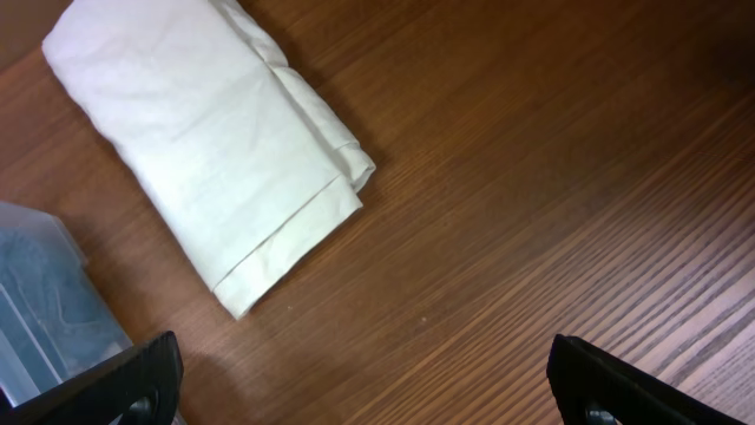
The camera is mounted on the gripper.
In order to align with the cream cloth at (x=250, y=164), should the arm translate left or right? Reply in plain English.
To reach the cream cloth at (x=250, y=164), the hand has to go left.
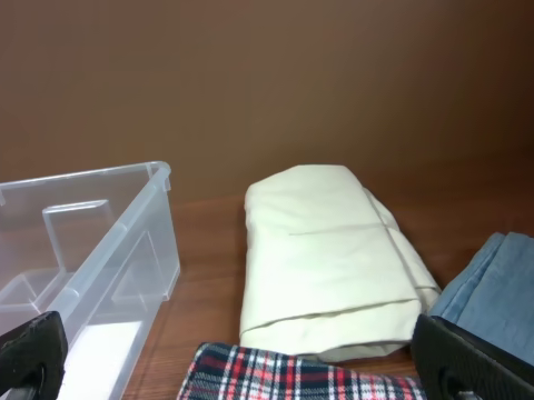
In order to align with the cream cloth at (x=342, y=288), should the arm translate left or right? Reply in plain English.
To reach the cream cloth at (x=342, y=288), the hand has to go right.
